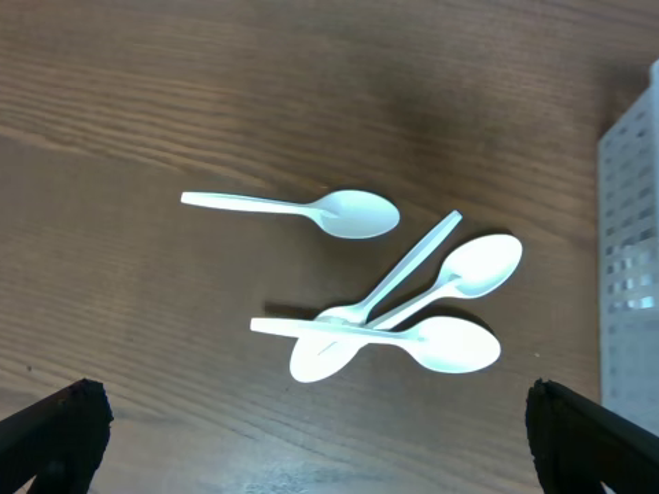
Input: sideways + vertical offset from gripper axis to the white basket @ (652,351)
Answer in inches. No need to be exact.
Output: 7 inches right; 3 inches down
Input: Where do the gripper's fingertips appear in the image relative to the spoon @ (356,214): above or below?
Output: below
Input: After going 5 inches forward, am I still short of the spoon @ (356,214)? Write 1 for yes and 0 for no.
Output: 1
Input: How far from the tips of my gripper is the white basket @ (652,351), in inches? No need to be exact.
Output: approx. 9 inches
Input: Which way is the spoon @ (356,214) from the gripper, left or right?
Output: right
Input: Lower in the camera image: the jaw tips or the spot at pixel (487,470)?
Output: the spot at pixel (487,470)
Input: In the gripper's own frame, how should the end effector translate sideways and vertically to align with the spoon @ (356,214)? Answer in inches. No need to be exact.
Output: 1 inch right; 2 inches down
